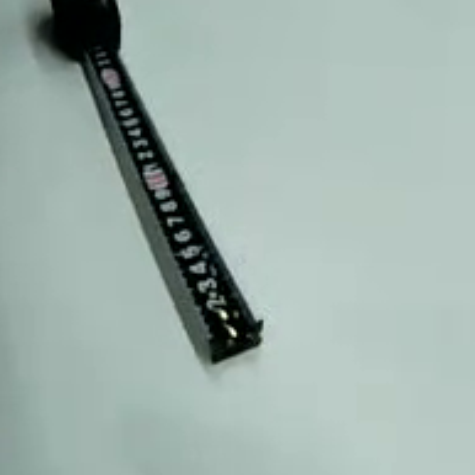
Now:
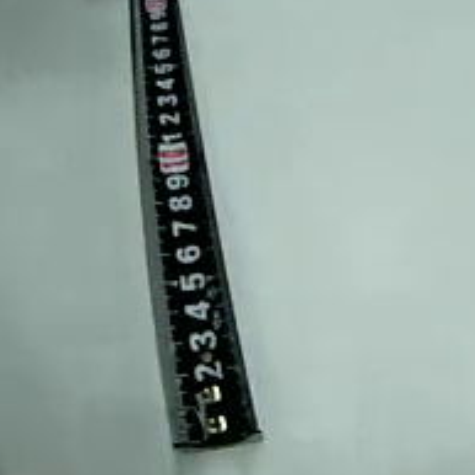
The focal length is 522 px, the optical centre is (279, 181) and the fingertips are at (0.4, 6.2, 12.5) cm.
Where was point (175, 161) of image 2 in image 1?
[157, 180]
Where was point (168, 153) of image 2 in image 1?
[151, 176]
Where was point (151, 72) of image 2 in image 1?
[126, 122]
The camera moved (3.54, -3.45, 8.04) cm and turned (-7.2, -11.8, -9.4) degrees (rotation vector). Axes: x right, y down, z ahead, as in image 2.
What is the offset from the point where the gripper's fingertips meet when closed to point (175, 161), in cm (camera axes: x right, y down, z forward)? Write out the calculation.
Same point in image 1: (157, 180)
Lens distortion: small
With the camera's turn undone = (157, 180) rotated by (7.2, 11.8, 9.4) degrees = (273, 104)
Shift in x = 273 − 175 = 98 px
Pixels from centre = 273 − 279 = -6 px
Depth = (focal length × move right − pixels from centre × move ahead) ÷ shift = (522 × 3.54 − (-6) × 8.04) ÷ 98 = (1847.88 − (-48.24)) ÷ 98 = 1896.12 ÷ 98 = 19.3 cm
Right of the camera = (x − centre x) × depth ÷ focal length = (175 − 279) × 19.3 ÷ 522 = -3.8 cm
Down from the camera = (y − centre y) × depth ÷ focal length = (161 − 181) × 19.3 ÷ 522 = -0.7 cm
From the fingertips = (right, down, depth) − fingertips = (-3.8, -0.7, 19.3) − (0.4, 6.2, 12.5) = (-4.2, -6.9, 6.8) cm
Would the fingertips close on that exact spot? no
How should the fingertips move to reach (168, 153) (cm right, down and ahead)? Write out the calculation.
Same point in image 1: (151, 176)
Lens distortion: small
With the camera's turn undone = (151, 176) rotated by (7.2, 11.8, 9.4) degrees = (268, 99)
Shift in x = 268 − 168 = 100 px
Pixels from centre = 268 − 279 = -11 px
Depth = (focal length × move right − pixels from centre × move ahead) ÷ shift = (522 × 3.54 − (-11) × 8.04) ÷ 100 = (1847.88 − (-88.44)) ÷ 100 = 1936.32 ÷ 100 = 19.4 cm
Right of the camera = (x − centre x) × depth ÷ focal length = (168 − 279) × 19.4 ÷ 522 = -4.1 cm
Down from the camera = (y − centre y) × depth ÷ focal length = (153 − 181) × 19.4 ÷ 522 = -1.0 cm
From the fingertips = (right, down, depth) − fingertips = (-4.1, -1.0, 19.4) − (0.4, 6.2, 12.5) = (-4.5, -7.2, 6.9) cm
Would the fingertips close on that exact spot? no
